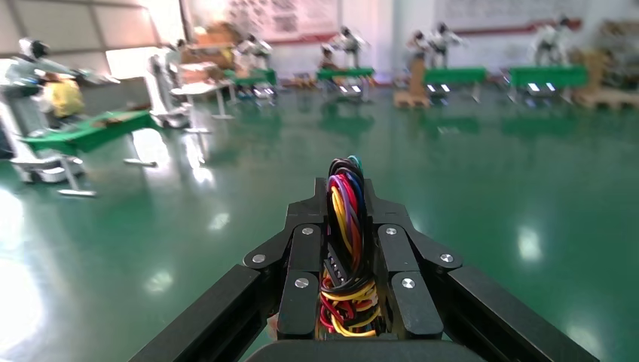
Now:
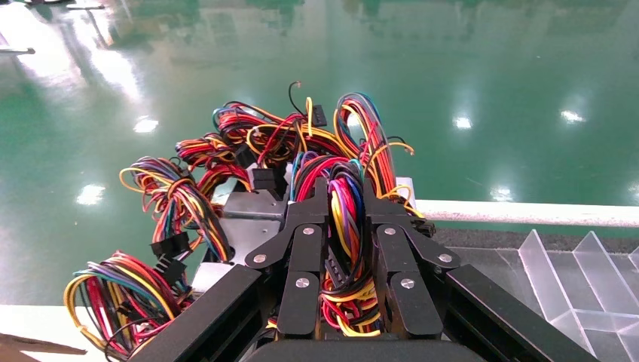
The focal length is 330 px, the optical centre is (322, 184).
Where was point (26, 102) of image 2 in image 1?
[142, 206]
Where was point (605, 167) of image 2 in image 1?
out of view
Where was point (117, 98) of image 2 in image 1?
[205, 205]
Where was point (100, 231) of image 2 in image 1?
hidden
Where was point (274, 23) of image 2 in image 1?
[341, 144]
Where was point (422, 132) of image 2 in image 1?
[479, 254]
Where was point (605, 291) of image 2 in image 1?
out of view
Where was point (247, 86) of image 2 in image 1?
hidden
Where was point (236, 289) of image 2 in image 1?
on the gripper
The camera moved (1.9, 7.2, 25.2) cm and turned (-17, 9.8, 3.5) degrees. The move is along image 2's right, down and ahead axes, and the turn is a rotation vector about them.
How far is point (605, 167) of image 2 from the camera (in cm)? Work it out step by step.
Same point in image 1: out of view, so can't triangulate
Depth ≈ 185.9 cm
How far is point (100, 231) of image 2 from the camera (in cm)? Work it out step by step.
Same point in image 1: hidden, so can't triangulate
Depth ≈ 158.2 cm
